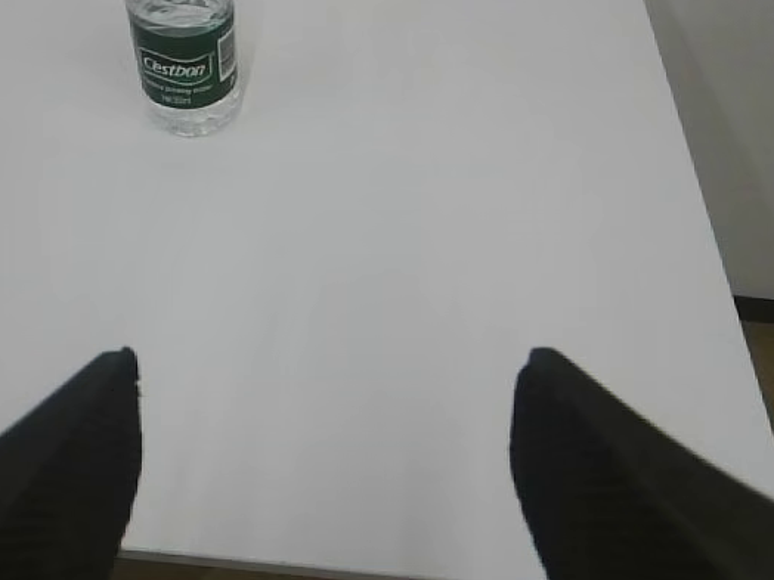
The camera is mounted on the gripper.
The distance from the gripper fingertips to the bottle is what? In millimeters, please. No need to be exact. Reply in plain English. It's 307 mm.
